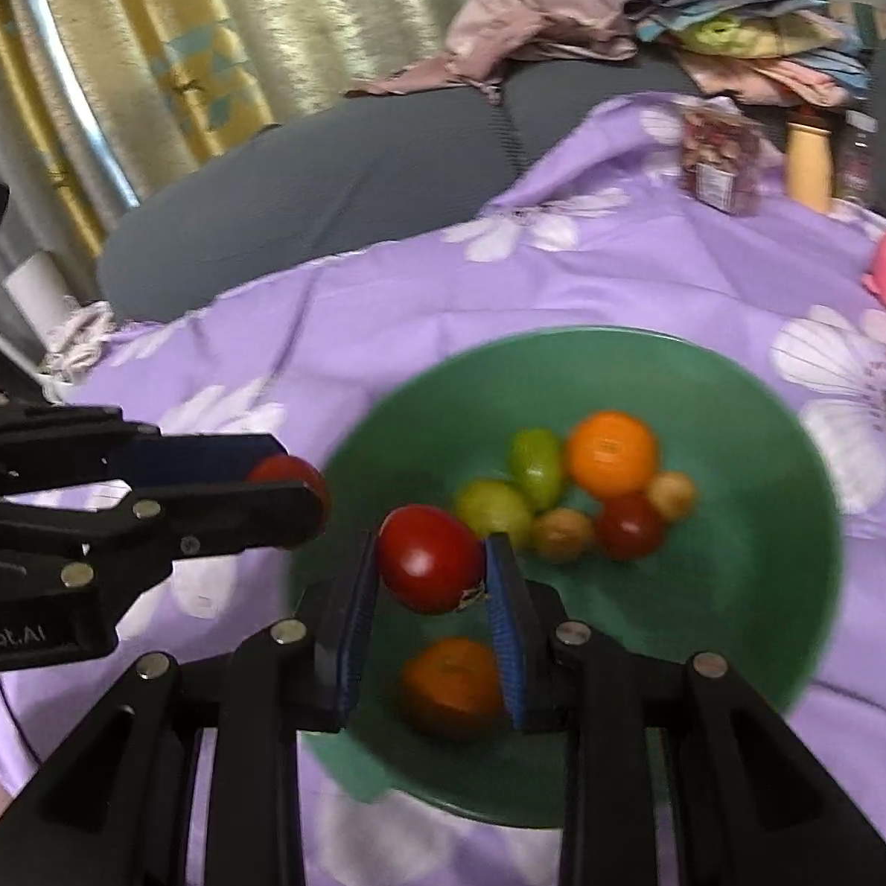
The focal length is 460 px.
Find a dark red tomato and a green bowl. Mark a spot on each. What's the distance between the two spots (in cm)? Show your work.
Dark red tomato: pixel (430, 561), depth ≈ 10.7 cm
Green bowl: pixel (744, 581), depth ≈ 15.7 cm
Gap across the image ≈ 13.9 cm
Depth gap = 15.7 − 10.7 = 5.0 cm
Distance = √(gap across the image² + depth gap²) = √(13.9² + 5.0²) = 14.8 cm
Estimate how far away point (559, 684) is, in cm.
6.9
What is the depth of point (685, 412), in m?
0.192
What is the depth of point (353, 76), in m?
0.781
